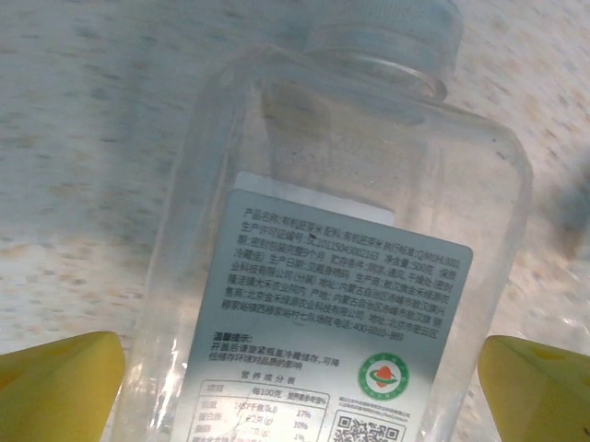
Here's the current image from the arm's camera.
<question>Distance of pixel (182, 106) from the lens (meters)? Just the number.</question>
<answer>0.121</answer>
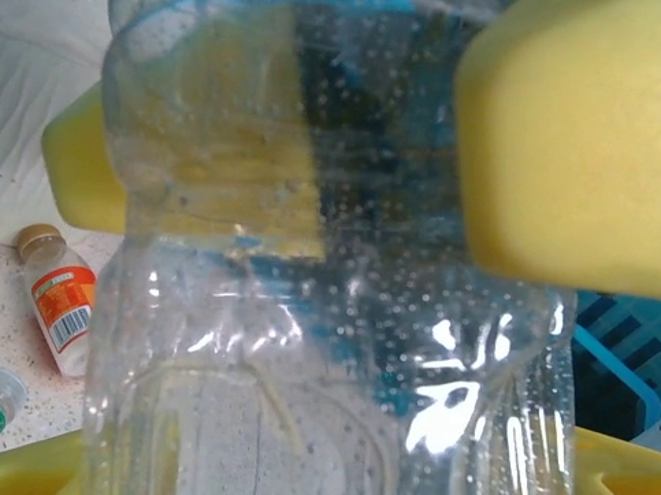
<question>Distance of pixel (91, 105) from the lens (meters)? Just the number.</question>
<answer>0.077</answer>
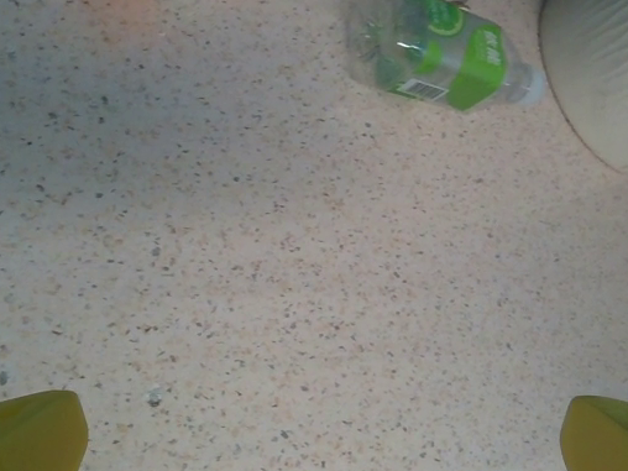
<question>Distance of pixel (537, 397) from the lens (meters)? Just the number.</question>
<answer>0.355</answer>
